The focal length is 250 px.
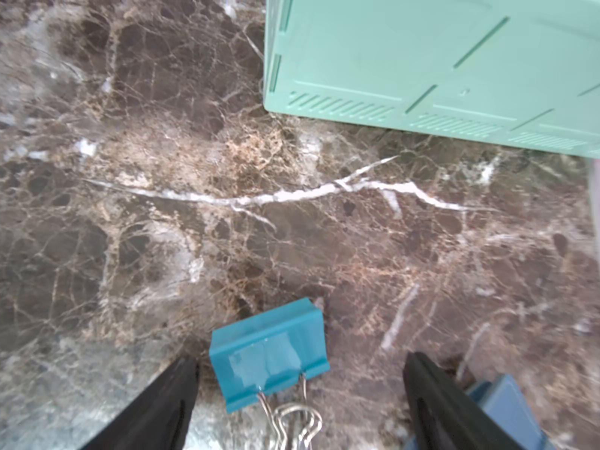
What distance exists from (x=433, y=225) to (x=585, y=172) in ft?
0.514

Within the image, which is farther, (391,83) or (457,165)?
(457,165)

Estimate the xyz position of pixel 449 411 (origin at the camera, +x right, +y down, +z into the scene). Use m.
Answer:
(0.041, 0.048, 0.070)

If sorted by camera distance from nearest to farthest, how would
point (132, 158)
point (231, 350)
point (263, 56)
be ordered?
point (231, 350) < point (132, 158) < point (263, 56)

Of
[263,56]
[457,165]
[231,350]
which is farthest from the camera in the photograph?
[457,165]

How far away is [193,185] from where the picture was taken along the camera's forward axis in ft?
0.433

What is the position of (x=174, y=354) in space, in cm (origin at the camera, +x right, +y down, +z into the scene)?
(-6.0, 5.7, 12.0)

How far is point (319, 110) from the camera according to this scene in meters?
0.146

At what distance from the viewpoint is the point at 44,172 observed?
0.117 m

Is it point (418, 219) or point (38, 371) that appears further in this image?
point (418, 219)

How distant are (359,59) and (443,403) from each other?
0.401 feet

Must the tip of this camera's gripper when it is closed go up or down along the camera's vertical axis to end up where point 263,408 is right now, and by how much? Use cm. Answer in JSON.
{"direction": "down", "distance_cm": 2.9}

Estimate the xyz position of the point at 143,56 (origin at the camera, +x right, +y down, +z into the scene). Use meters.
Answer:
(-0.084, -0.085, 0.135)

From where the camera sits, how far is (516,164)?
0.189 meters

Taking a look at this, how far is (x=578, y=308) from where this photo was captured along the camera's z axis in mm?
185

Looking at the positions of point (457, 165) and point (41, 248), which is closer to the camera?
point (41, 248)

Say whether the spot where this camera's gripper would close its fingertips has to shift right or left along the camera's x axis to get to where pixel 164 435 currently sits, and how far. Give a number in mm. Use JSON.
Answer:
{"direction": "left", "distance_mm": 42}

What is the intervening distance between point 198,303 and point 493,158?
21.6 cm

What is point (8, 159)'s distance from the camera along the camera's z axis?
0.375 ft

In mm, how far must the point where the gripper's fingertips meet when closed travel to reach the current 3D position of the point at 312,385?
48

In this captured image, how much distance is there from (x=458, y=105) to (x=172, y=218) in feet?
0.543

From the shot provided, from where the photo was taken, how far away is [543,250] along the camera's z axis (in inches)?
7.25

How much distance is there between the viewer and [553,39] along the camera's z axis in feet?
0.331

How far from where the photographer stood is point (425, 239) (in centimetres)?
16.2

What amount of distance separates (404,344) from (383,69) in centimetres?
13.8

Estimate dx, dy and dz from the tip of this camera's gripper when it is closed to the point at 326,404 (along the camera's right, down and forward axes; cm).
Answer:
(1.4, 3.8, 3.8)

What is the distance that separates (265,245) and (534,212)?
200 mm
